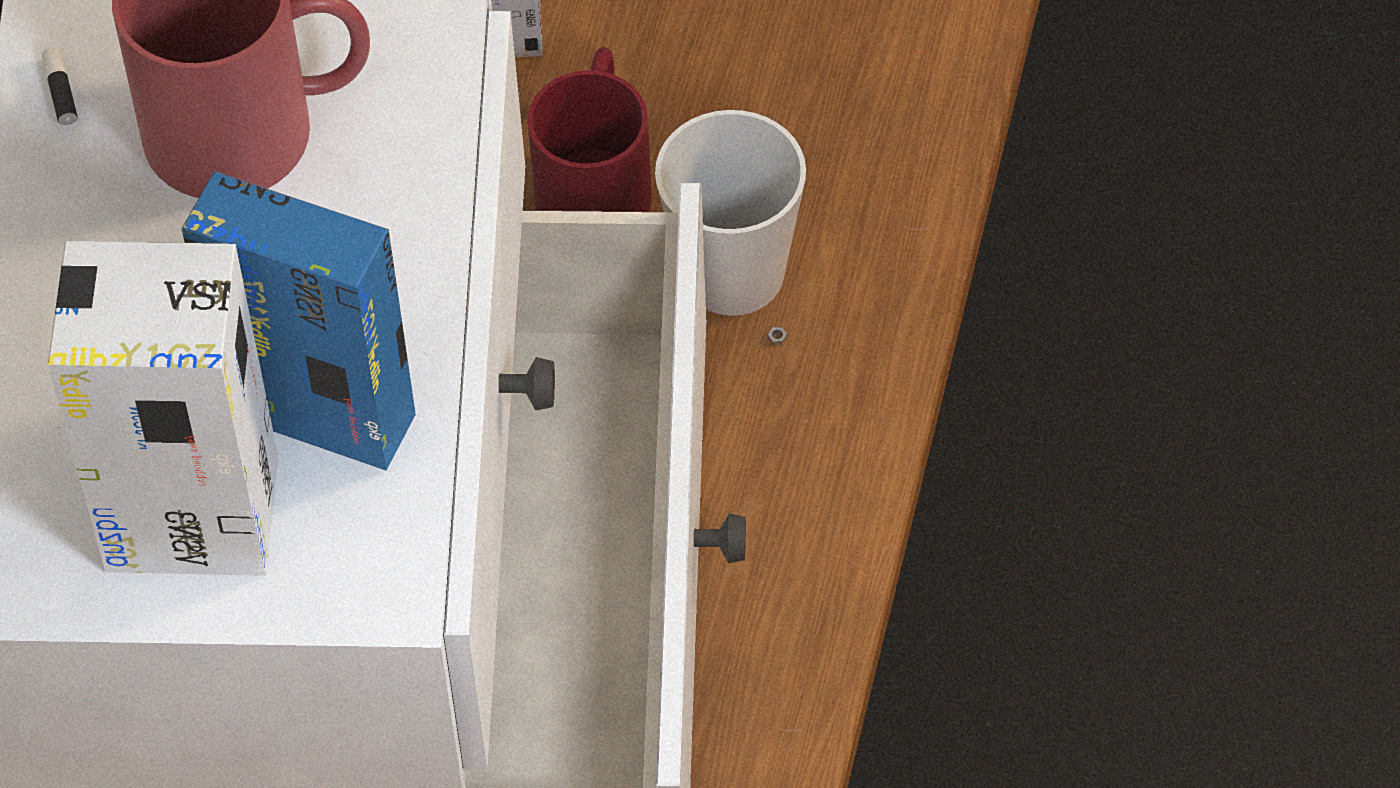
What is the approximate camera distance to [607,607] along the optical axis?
238.8cm

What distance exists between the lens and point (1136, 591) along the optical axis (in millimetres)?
3346

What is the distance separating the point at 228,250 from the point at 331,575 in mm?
199

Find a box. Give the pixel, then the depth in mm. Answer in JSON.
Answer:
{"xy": [165, 406], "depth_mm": 1920}

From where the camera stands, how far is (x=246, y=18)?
2171 millimetres

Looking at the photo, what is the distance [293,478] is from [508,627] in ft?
1.084

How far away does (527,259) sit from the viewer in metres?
2.421

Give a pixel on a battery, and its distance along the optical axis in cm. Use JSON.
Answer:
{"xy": [59, 86], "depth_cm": 219.3}

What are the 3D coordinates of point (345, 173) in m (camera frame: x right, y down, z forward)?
(-0.180, -0.112, 2.173)

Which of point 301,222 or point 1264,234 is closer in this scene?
point 301,222

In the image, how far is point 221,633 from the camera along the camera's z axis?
2032mm

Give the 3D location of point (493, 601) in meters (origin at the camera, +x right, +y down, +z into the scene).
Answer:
(-0.106, 0.106, 2.186)

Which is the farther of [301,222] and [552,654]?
[552,654]

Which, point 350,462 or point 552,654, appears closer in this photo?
point 350,462

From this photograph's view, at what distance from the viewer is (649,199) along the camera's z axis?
253.9 centimetres

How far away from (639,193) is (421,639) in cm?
54.7

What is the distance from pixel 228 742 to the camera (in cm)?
211.5

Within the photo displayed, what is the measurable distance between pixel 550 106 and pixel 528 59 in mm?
104

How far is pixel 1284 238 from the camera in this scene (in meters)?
3.520
